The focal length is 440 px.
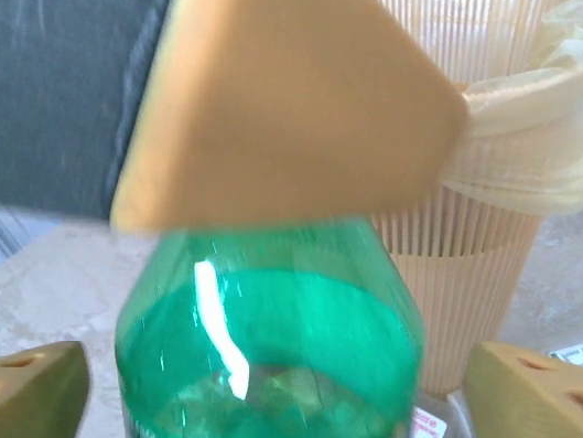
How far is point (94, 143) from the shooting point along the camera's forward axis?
0.186 feet

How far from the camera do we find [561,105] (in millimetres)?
173

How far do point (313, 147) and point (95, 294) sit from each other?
56.7cm

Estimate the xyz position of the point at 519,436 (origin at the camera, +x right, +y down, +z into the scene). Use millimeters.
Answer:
(40, 38, 78)

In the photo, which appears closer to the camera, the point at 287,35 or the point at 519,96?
the point at 287,35

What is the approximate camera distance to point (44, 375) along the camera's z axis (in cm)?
7.8

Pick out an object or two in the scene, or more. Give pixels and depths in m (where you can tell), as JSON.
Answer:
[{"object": "green bottle", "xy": [266, 363]}, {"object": "bin", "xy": [475, 264], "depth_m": 0.271}]

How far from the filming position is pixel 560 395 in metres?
0.070

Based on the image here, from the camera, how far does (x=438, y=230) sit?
9.83 inches

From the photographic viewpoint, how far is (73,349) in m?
0.088

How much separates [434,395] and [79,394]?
337 millimetres

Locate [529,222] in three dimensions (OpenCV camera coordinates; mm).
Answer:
(142, 2, 264)

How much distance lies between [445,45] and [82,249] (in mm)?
541

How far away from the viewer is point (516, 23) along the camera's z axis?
0.342 m

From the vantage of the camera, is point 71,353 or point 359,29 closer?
point 359,29

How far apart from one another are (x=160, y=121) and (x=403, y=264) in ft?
0.801

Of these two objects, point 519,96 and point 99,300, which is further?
point 99,300

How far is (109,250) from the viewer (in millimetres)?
610
